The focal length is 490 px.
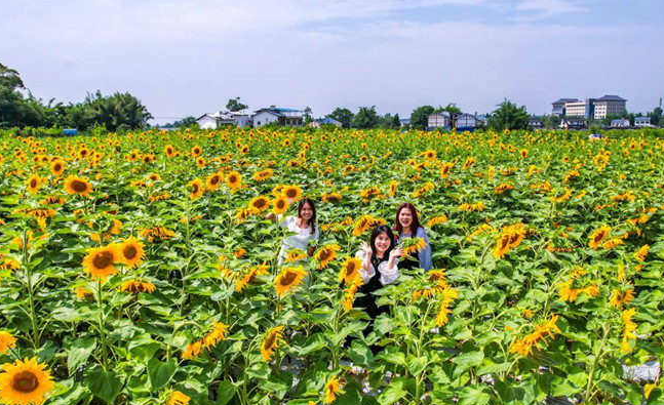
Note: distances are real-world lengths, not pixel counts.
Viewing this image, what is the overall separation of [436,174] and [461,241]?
3591 millimetres

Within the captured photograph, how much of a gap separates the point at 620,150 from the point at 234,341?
42.4 feet

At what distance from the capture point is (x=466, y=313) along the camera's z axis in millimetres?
3995

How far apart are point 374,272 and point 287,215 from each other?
1508 millimetres

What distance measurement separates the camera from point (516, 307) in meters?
2.64

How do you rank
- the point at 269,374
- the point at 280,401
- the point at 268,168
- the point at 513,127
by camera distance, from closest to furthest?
the point at 269,374, the point at 280,401, the point at 268,168, the point at 513,127

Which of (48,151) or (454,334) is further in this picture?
(48,151)

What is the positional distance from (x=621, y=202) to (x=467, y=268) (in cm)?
382

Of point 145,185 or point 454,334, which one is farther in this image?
point 145,185

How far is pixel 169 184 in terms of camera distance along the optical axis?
18.7ft

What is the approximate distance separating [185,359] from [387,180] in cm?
552

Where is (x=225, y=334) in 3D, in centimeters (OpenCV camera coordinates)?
(-56, 70, 261)

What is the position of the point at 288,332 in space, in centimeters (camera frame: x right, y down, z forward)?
(-32, 98, 370)

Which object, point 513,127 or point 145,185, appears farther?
point 513,127

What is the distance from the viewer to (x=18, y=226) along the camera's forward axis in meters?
3.84

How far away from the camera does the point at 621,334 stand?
7.80ft

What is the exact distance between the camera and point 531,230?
14.2ft

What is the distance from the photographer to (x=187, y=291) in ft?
10.0

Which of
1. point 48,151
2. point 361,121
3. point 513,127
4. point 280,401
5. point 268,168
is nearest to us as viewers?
point 280,401

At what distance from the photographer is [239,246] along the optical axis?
3666 mm

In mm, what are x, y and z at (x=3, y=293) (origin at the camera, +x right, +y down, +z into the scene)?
(-1901, 529, 2868)

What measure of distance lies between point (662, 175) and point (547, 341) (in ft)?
22.0

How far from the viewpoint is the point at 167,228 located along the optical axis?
420cm
